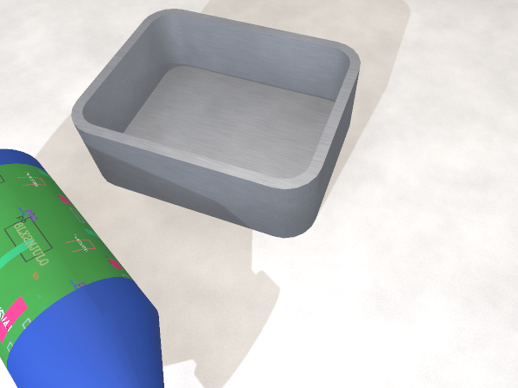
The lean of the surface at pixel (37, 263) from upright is 83 deg.
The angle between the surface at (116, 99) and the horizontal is 90 deg.
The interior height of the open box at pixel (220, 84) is 5 cm.
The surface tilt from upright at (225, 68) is 0 deg.
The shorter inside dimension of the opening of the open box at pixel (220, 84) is 11 cm.
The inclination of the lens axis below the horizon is 57 deg.
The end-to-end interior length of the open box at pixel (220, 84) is 15 cm.
